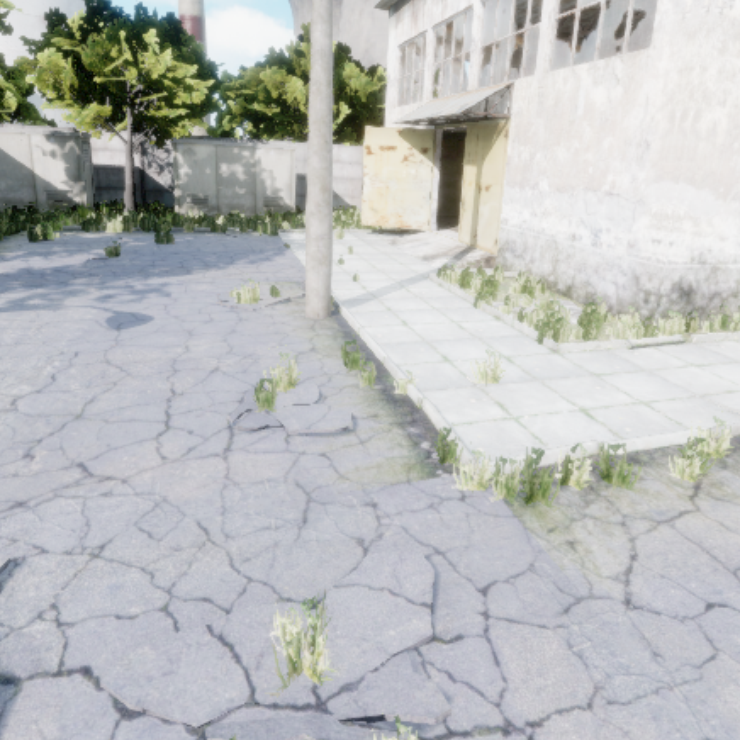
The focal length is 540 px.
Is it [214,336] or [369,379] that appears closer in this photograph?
[369,379]

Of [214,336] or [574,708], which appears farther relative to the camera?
[214,336]

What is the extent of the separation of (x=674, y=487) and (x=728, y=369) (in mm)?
4450

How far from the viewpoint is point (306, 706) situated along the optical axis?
3347mm

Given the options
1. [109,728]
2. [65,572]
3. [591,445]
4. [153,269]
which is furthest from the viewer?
[153,269]

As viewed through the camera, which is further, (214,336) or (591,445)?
(214,336)

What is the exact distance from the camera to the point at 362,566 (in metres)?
4.26

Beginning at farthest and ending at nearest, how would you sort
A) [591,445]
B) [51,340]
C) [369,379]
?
[51,340]
[369,379]
[591,445]

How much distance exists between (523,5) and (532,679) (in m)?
26.4

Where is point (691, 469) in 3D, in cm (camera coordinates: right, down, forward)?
(328, 98, 547)

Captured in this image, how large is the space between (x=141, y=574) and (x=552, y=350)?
7107 mm

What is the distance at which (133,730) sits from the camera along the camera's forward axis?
3233 millimetres

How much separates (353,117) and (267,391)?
87.6 ft

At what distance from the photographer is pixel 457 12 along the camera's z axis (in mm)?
17015

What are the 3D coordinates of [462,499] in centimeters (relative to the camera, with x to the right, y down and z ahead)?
(88, 117, 518)

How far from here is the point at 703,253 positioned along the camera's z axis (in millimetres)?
10060

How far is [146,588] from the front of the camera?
4156 mm

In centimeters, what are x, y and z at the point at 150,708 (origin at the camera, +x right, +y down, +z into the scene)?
(-118, 182, 331)

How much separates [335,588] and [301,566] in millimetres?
385

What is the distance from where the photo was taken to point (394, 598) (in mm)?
3998

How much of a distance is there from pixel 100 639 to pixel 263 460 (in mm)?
2208

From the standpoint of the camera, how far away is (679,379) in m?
8.13

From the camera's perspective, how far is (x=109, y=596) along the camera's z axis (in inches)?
161
